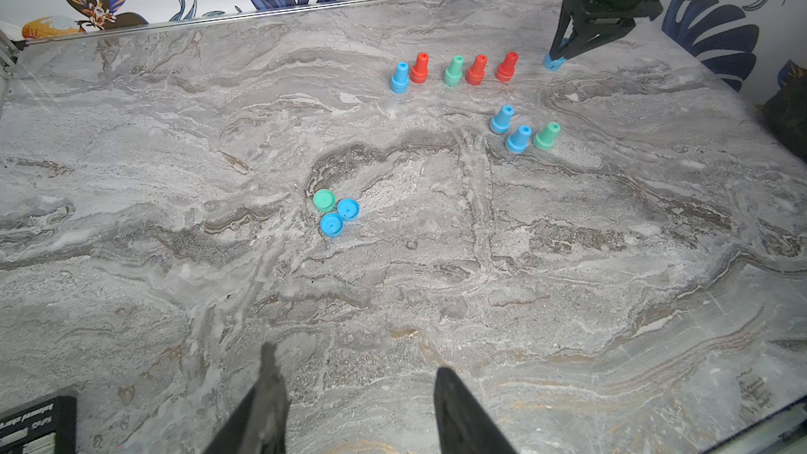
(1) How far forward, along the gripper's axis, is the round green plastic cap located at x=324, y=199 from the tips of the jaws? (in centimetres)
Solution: about 28.8 cm
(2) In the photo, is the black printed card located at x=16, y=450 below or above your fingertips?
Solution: below
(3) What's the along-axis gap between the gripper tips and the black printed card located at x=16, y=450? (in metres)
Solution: about 0.079 m
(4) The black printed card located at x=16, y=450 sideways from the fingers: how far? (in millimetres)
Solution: left by 262 mm
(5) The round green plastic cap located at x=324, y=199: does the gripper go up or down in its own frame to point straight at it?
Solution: down
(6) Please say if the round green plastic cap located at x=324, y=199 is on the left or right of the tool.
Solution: left
